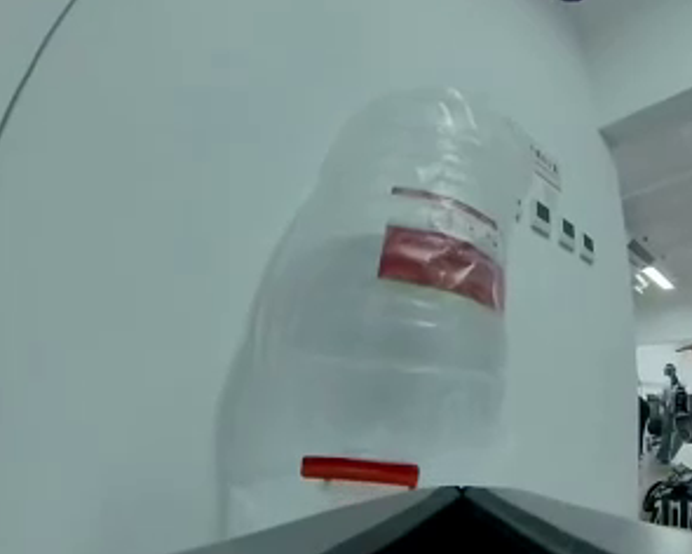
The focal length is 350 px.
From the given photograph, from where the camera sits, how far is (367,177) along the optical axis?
38.3 centimetres

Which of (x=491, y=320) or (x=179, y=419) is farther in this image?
(x=179, y=419)

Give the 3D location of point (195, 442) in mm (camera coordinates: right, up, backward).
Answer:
(-192, -193, -418)

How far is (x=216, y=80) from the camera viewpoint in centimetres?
52.3

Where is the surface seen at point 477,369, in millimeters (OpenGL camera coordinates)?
(128, -94, -329)

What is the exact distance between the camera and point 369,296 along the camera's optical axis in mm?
334

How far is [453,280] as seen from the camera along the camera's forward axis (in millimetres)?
329

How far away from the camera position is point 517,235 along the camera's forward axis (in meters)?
0.791

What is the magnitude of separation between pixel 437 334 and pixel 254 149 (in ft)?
1.278

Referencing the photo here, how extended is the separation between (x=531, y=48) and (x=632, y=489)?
5.701ft

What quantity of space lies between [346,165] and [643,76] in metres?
1.713

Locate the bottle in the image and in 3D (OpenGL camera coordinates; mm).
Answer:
(392,325), at (41, -44, -322)

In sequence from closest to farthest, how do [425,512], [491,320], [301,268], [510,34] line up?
[425,512]
[491,320]
[301,268]
[510,34]

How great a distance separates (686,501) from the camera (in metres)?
1.416

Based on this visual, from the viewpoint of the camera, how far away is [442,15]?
0.826 metres

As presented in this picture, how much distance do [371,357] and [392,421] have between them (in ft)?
0.204

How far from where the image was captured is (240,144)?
0.524m
